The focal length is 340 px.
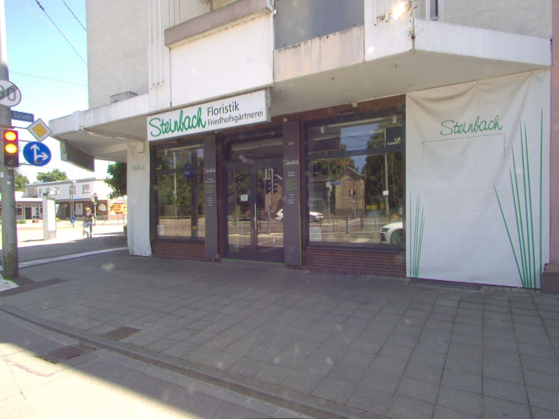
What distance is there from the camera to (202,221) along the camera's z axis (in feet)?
30.8

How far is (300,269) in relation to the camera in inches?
291

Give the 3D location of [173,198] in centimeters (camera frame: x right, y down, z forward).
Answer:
(-305, -32, 990)

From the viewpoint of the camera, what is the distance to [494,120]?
5.56 m

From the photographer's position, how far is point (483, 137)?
5.65 metres

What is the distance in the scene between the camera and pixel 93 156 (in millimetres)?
12652

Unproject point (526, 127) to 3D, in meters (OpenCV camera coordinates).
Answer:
(3.84, -1.22, 5.36)

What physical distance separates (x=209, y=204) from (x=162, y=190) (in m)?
2.42

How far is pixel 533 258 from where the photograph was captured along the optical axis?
5.32 metres

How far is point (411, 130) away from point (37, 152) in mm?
8520

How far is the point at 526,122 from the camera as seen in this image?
5.36 m

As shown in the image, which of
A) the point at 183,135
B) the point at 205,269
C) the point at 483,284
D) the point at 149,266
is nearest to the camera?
the point at 483,284

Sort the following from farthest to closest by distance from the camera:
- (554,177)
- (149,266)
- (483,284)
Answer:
(149,266), (483,284), (554,177)

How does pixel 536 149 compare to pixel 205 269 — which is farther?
pixel 205 269

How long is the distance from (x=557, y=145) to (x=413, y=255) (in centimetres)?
266

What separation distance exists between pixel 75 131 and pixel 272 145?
4.92m

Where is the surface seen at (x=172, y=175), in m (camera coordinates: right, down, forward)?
(-3.29, -1.01, 10.52)

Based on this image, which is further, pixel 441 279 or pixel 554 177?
pixel 441 279

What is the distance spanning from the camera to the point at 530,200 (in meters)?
5.34

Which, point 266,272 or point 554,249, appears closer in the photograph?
point 554,249

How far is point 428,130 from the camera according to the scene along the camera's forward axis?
6.06 m

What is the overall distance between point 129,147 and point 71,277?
4.08 m

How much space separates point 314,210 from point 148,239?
16.6 ft
